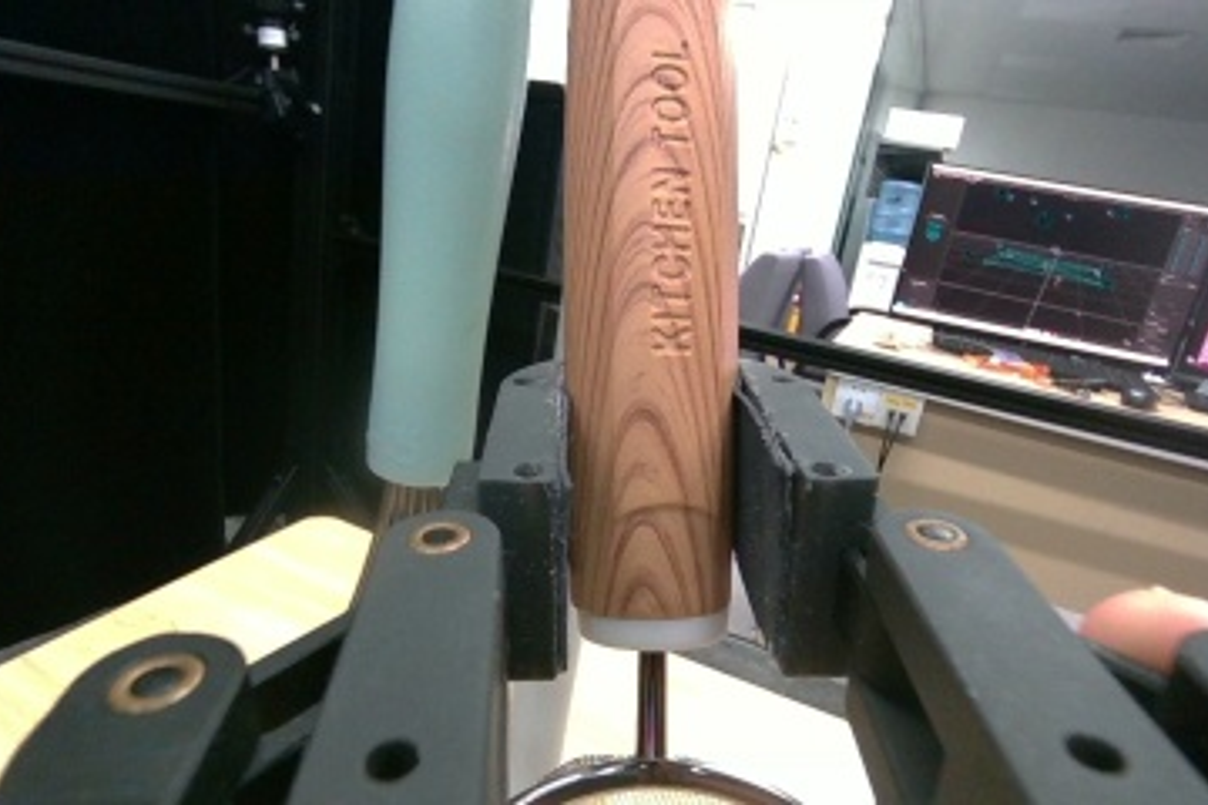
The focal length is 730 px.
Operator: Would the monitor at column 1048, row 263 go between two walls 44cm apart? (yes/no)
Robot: Yes
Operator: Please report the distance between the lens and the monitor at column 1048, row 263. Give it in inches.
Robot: I'd say 62.3in.
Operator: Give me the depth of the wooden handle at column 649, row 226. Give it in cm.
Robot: It's roughly 9.7cm from the lens.
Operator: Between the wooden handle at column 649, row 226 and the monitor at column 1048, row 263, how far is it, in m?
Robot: It's about 1.792m.
